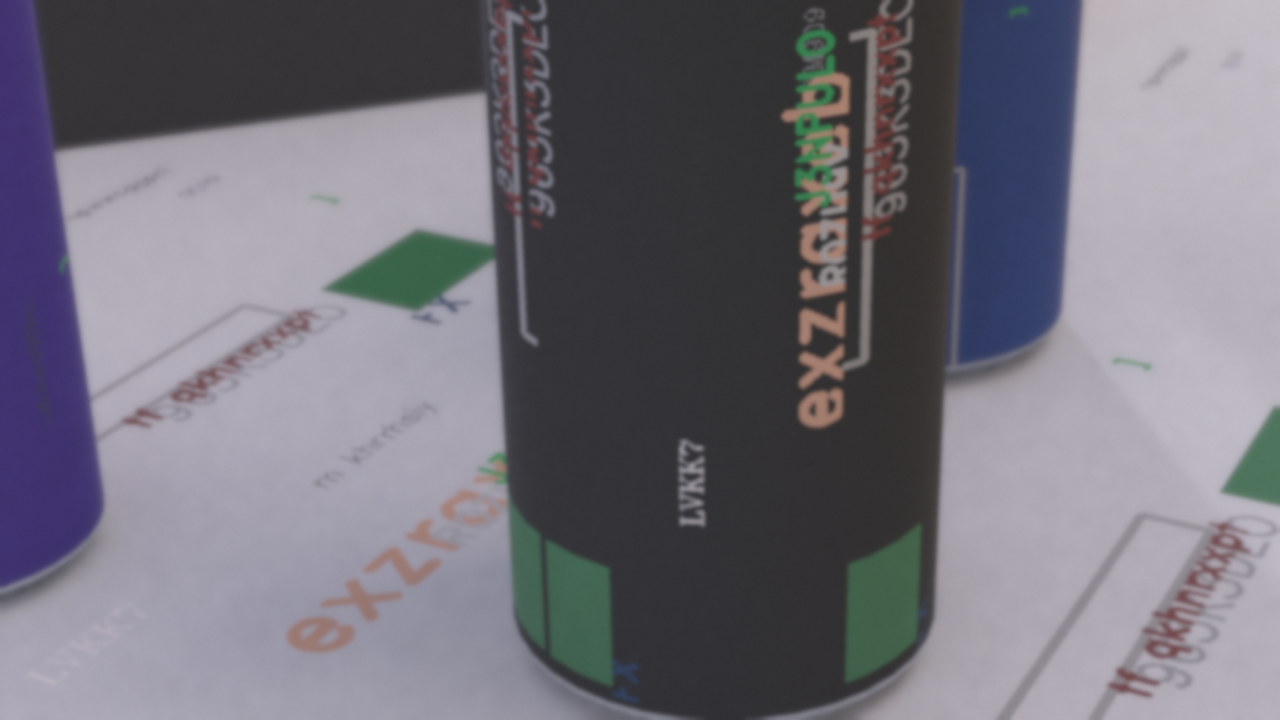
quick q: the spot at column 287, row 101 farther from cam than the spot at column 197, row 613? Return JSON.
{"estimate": true}
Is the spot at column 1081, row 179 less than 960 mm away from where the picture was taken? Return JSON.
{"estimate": true}
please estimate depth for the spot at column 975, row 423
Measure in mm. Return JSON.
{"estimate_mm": 414}
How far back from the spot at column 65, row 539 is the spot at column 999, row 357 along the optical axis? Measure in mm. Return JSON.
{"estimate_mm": 60}
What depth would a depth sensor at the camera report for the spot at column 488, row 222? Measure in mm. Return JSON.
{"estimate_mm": 505}
